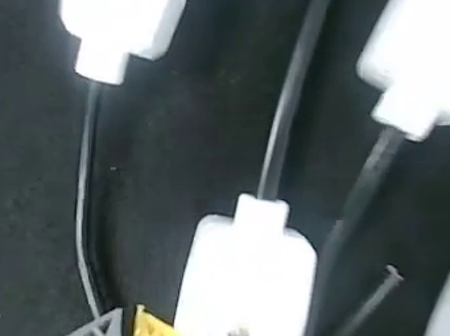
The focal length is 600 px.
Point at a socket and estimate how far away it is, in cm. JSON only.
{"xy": [242, 307], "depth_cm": 13.9}
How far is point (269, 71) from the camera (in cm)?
14.0
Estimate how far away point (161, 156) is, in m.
0.145
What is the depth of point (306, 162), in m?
0.144
